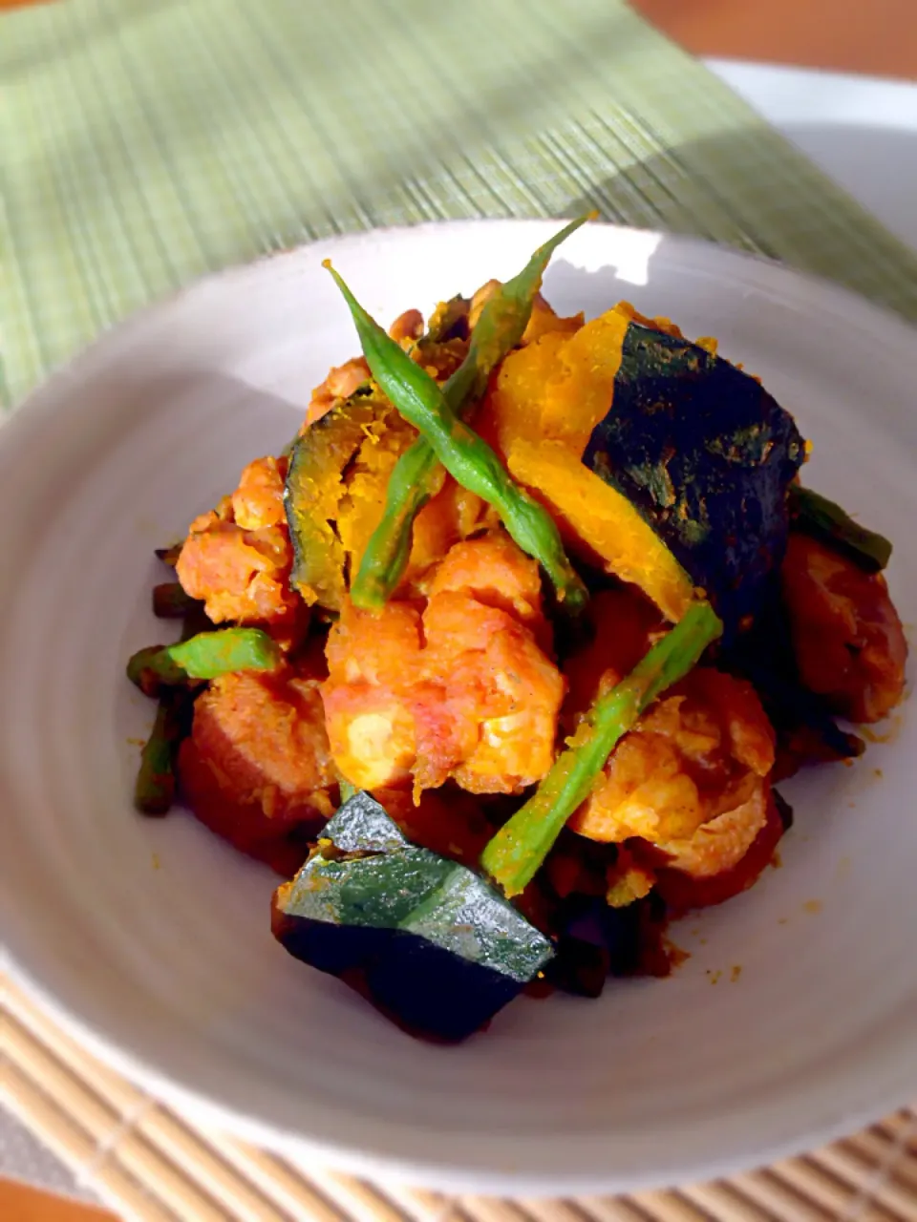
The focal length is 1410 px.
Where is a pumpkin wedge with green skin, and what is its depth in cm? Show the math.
Location: (650, 457)
Opposite edges: (528, 347), (776, 567)
Apparent size = √((776 - 528)² + (567 - 347)²) = 332 px
True size ≈ 5.0 cm
Depth = focal length · true size / apparent size = 1410 · 5.0 / 332 = 21.2 cm
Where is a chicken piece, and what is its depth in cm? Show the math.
Location: (448, 680)
Opposite edges: (359, 785), (538, 575)
Apparent size = √((538 - 359)² + (785 - 575)²) = 276 px
True size ≈ 4.0 cm
Depth = focal length · true size / apparent size = 1410 · 4.0 / 276 = 20.4 cm
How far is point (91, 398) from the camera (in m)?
0.250
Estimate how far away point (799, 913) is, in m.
0.212
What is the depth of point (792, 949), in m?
0.206
